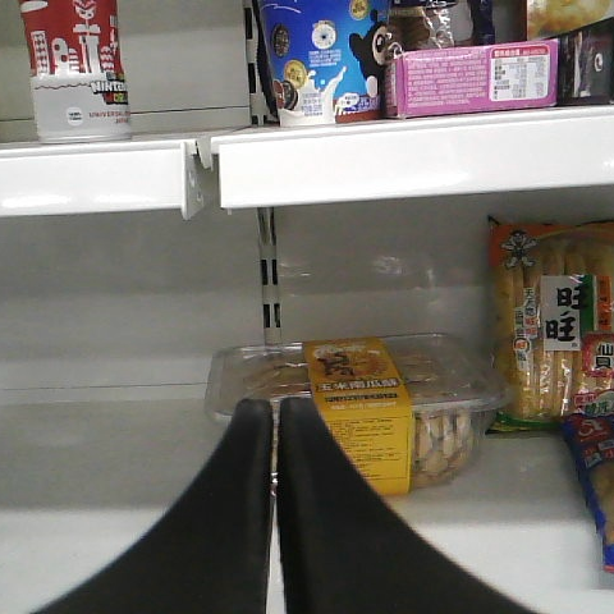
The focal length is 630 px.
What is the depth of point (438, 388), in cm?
49.5
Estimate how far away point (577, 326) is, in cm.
58.5
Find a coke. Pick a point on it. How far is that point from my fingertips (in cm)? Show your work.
Where the fingertips would meet: at (276, 443), depth ≈ 12.0 cm
Coke: at (76, 65), depth ≈ 33.4 cm
Forward = object depth - fingertip depth = 33.4 - 12.0 = 21.4 cm
Right of the fingertips ≈ -10.5 cm
Down from the fingertips ≈ -14.7 cm
Straight-line distance = sqrt(forward^2 + right^2 + down^2) = sqrt(21.4^2 + (-10.5)^2 + (-14.7)^2) = 28.0 cm
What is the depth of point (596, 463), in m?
0.489
